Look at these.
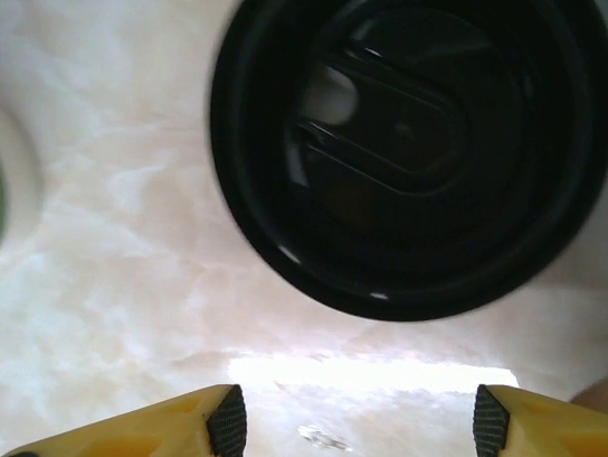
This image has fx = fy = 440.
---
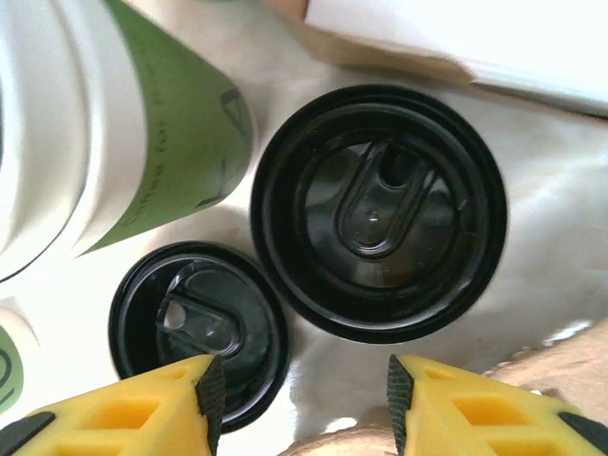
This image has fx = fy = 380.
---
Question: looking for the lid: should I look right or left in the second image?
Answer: Left

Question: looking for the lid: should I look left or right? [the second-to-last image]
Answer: Right

